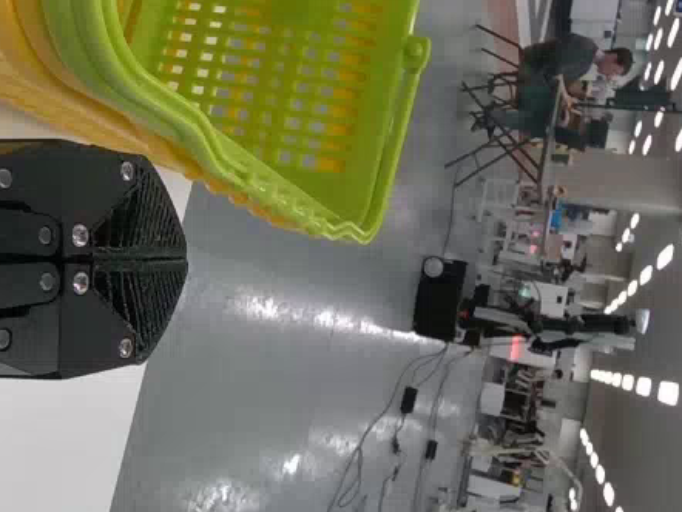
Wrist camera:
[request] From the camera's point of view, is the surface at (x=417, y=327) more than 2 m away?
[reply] Yes
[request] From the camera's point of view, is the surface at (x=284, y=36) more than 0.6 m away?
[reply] No
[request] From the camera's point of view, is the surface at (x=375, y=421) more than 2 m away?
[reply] Yes
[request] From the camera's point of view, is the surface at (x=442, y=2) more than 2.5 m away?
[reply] Yes
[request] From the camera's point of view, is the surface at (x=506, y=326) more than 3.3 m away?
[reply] Yes
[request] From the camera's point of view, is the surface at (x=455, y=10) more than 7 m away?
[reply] No
